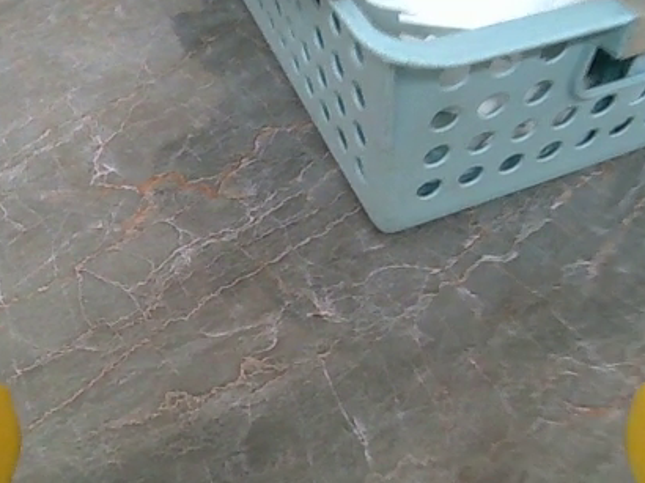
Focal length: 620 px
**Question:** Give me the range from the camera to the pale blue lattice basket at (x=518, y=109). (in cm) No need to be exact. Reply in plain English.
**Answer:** From where the picture was taken, the pale blue lattice basket at (x=518, y=109) is about 17 cm away.

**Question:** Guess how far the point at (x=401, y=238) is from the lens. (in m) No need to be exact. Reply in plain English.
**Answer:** Measured from the camera, the point at (x=401, y=238) is 0.21 m away.

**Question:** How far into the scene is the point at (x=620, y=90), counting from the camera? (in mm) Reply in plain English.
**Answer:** The camera is separated from the point at (x=620, y=90) by 175 mm.

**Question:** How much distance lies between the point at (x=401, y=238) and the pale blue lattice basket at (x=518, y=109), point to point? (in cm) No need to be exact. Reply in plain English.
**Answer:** The vector from the point at (x=401, y=238) to the pale blue lattice basket at (x=518, y=109) has a length of 6 cm.

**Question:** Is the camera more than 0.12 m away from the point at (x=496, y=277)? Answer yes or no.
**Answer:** yes

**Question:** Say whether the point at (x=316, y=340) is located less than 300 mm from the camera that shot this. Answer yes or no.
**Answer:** yes

